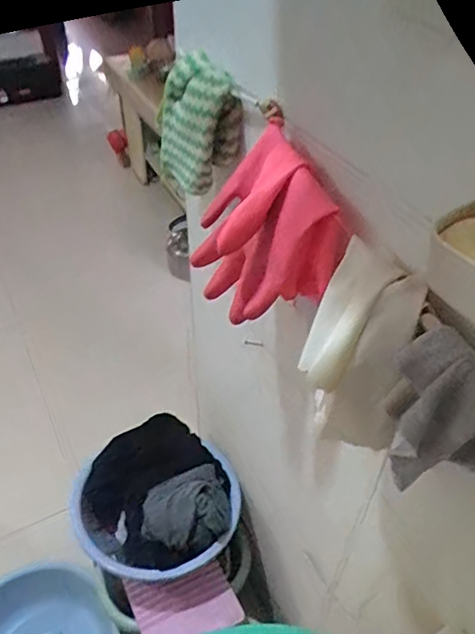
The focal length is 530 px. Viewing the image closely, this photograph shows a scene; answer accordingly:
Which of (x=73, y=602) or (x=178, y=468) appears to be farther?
(x=73, y=602)

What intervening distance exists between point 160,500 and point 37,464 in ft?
3.611

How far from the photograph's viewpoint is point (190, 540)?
91.0cm

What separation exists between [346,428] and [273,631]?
16.3 centimetres

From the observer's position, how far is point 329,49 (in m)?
0.446

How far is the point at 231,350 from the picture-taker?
1097mm

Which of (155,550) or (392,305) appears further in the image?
(155,550)

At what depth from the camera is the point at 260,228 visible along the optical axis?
1.609ft

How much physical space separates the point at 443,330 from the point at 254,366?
2.339 ft

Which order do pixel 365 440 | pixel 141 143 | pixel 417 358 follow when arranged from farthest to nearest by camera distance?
pixel 141 143
pixel 365 440
pixel 417 358

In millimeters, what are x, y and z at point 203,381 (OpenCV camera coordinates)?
(-74, 141, 1153)

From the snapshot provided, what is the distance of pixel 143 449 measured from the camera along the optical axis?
1.044 metres

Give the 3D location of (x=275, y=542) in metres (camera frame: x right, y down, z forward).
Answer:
(0.076, 0.450, 1.052)

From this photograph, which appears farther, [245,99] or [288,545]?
[288,545]

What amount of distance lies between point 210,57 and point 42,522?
1172 mm

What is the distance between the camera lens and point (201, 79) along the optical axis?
57.7cm

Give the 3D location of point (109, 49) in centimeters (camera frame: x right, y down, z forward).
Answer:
(-59.5, -124.4, 244.2)

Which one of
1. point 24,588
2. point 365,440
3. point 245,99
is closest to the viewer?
point 365,440

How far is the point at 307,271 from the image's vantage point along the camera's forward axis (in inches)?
19.59

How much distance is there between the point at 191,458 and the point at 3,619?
1.884ft

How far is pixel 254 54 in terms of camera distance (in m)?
0.641

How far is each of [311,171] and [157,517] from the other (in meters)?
0.709

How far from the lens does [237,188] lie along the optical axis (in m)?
0.537
